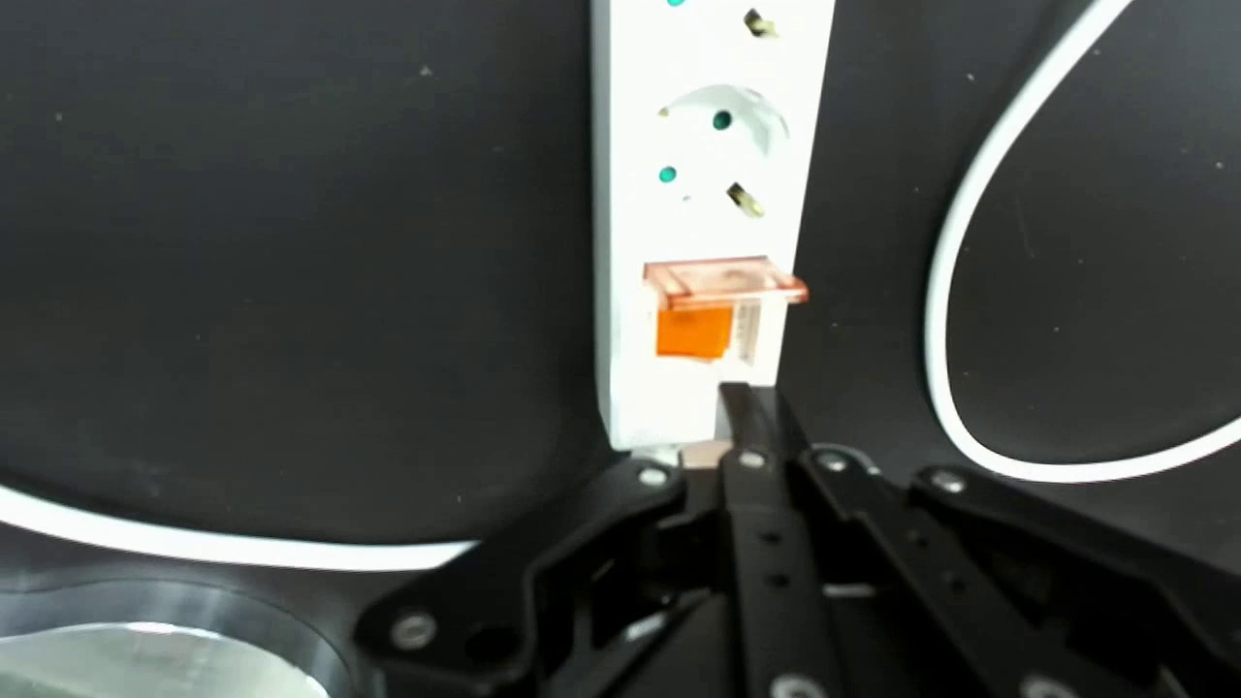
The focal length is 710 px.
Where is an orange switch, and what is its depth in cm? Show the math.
Position in the image: (695, 331)
Endpoints: (657, 333), (730, 333)
Span in pixels = 730 - 657 = 73 px
True span ≈ 1.9 cm
Distance = focal length × true span / span in pixels = 710 × 1.9 / 73 = 18.5 cm
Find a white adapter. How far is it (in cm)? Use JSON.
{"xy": [734, 168], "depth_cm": 17.7}
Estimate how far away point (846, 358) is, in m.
0.26
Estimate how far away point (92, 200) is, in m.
0.19
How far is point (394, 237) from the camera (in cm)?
20.5
